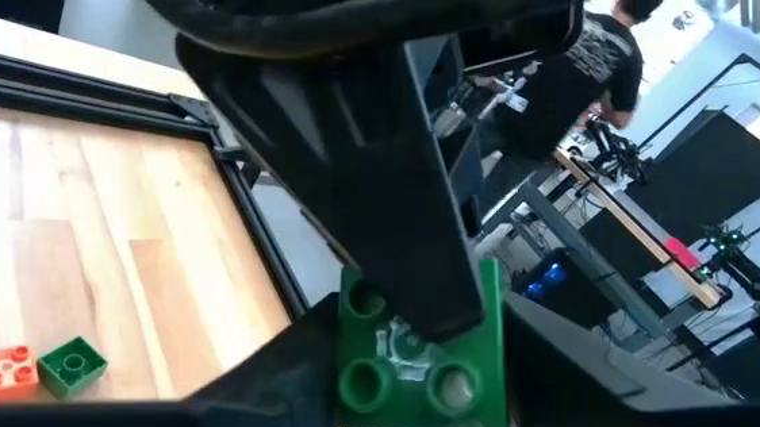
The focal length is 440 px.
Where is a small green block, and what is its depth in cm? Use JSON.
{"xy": [72, 365], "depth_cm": 32.7}
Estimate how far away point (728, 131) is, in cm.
281.1
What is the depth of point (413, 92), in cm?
7.8
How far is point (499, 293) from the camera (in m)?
0.088
